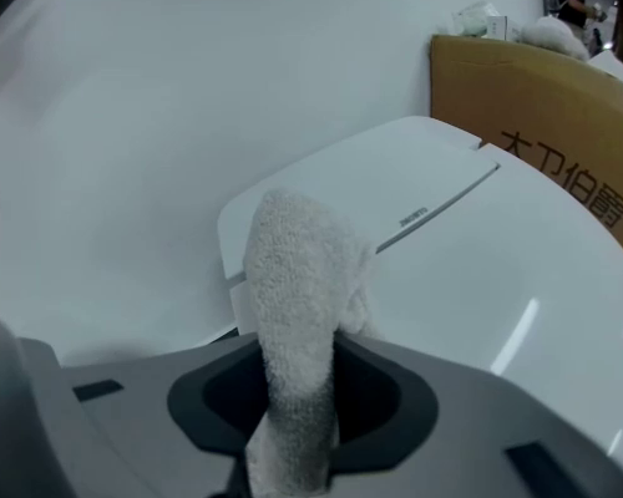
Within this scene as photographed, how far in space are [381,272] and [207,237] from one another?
14.86 inches

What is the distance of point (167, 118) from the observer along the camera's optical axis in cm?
21.5

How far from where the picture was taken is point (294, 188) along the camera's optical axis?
0.227 metres

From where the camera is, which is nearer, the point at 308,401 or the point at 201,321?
the point at 308,401

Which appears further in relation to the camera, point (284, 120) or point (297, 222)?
point (284, 120)

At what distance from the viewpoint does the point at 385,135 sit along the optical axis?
10.10 inches

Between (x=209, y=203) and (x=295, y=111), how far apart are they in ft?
0.816

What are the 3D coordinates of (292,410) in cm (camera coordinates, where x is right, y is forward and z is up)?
(-0.9, 7.9, -8.2)

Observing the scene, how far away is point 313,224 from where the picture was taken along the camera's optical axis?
106 mm

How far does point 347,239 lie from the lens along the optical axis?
0.113 m

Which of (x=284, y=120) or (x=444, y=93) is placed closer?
(x=284, y=120)

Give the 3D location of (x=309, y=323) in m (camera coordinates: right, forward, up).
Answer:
(-0.001, 0.091, -0.037)

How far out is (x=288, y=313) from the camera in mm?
92

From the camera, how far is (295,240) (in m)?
0.100

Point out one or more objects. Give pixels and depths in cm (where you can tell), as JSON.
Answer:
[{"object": "lid", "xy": [525, 283]}, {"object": "cloth", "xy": [294, 283], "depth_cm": 9.6}]

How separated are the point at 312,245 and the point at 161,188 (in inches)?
13.49

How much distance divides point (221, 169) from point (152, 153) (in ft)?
0.414

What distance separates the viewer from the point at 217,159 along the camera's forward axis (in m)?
0.300
